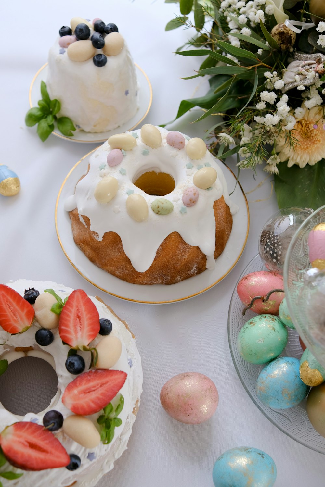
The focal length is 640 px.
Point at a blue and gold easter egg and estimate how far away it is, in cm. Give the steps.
Pixel: (281, 383)
Endpoints: (274, 408), (289, 357)
Size in the image = √((289 - 274)² + (408 - 357)²) = 53 px
Actual size ≈ 4.7 cm
Distance = focal length · actual size / size in the image = 640 · 4.7 / 53 = 56.8 cm
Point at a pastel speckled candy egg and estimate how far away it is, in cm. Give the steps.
Pixel: (189, 398)
Endpoints: (160, 394), (218, 401)
Size in the image = √((218 - 160)² + (401 - 394)²) = 58 px
Actual size ≈ 5.3 cm
Distance = focal length · actual size / size in the image = 640 · 5.3 / 58 = 58.5 cm
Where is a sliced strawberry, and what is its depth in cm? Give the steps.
Pixel: (92, 390)
Endpoints: (64, 405), (126, 373)
Size in the image = √((126 - 64)² + (405 - 373)²) = 70 px
Actual size ≈ 5.7 cm
Distance = focal length · actual size / size in the image = 640 · 5.7 / 70 = 52.1 cm
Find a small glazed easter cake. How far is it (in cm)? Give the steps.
Pixel: (152, 207)
Endpoints: (65, 202), (236, 210)
Size in the image = √((236 - 65)² + (210 - 202)²) = 171 px
Actual size ≈ 16.9 cm
Distance = focal length · actual size / size in the image = 640 · 16.9 / 171 = 63.3 cm
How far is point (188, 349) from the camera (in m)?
0.647
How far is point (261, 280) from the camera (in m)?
0.609
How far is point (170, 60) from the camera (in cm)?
81.9
